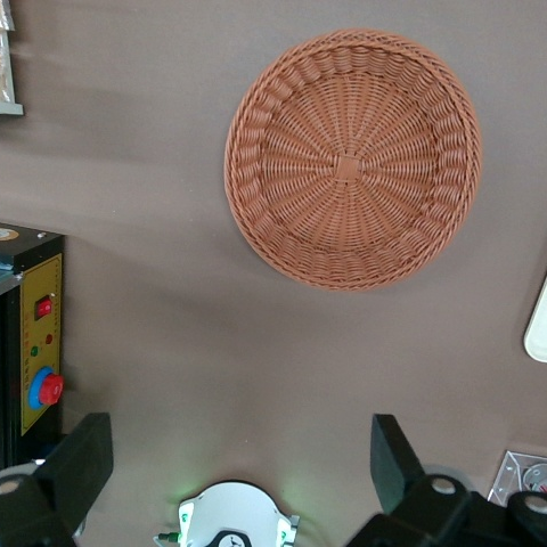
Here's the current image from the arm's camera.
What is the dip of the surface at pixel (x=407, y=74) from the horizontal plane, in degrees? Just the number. 58
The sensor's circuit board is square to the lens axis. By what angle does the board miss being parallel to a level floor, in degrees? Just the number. 17
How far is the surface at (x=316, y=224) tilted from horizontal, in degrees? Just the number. 2
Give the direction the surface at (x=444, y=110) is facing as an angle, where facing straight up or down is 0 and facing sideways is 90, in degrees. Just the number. 60
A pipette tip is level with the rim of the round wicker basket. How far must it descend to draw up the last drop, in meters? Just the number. 0.046
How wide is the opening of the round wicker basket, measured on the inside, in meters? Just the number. 0.274
